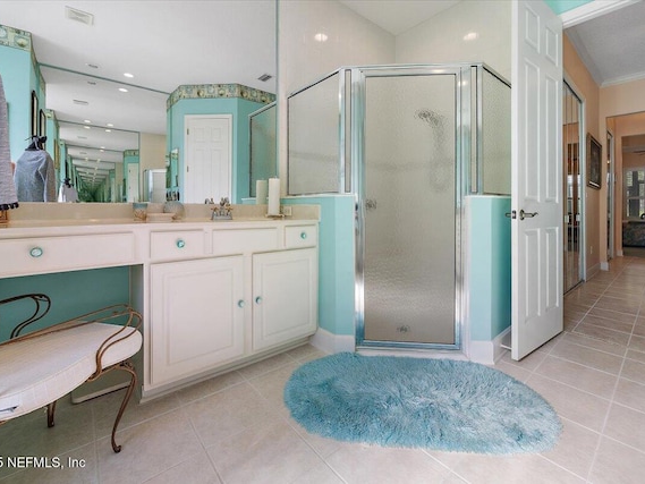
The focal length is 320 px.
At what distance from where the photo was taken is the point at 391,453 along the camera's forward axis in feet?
4.00

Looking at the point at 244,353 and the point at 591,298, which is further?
the point at 591,298

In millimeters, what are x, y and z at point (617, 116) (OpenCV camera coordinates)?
(4480, -1910, 4915)

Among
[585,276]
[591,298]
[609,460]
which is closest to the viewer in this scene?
[609,460]

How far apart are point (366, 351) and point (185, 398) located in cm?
109

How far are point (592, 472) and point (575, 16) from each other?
286 centimetres

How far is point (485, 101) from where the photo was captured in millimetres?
2079

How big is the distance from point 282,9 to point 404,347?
2.56 metres

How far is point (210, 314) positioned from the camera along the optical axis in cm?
166

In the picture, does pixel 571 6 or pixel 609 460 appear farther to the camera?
pixel 571 6

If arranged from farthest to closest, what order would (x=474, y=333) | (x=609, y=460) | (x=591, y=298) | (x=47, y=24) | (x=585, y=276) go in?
1. (x=585, y=276)
2. (x=591, y=298)
3. (x=474, y=333)
4. (x=47, y=24)
5. (x=609, y=460)

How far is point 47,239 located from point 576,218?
497 cm

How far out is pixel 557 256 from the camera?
237cm

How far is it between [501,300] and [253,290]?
1579 mm

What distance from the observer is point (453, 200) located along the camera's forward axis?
81.1 inches

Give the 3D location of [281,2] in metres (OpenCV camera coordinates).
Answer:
(-0.30, -1.76, 2.39)

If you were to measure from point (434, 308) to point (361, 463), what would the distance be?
123 centimetres

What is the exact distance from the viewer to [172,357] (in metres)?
1.54

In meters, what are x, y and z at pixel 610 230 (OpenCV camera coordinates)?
(4.79, -0.19, 5.38)

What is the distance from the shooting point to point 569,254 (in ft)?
12.4

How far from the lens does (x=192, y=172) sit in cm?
200

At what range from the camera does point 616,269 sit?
4.95 metres

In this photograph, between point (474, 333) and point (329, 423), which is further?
point (474, 333)
